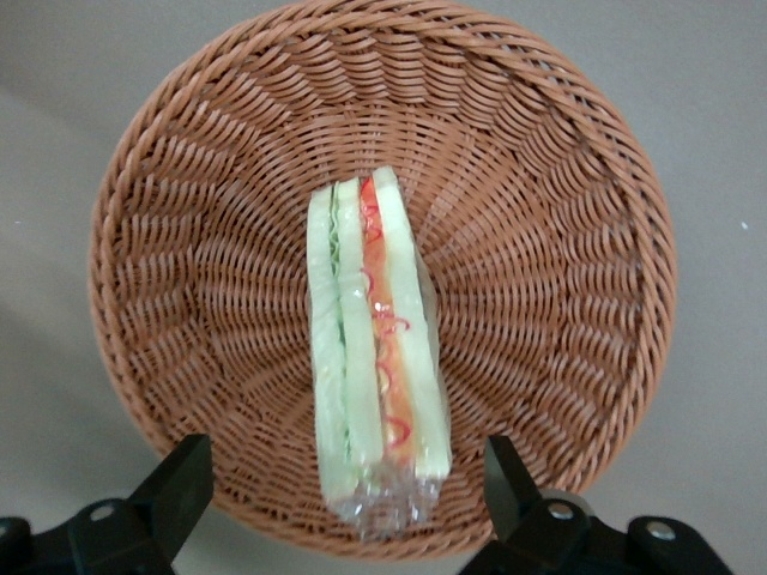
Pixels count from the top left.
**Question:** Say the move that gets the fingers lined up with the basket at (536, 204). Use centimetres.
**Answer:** right: 9.5 and up: 8.5

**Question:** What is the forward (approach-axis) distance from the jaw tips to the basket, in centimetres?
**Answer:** 10.6

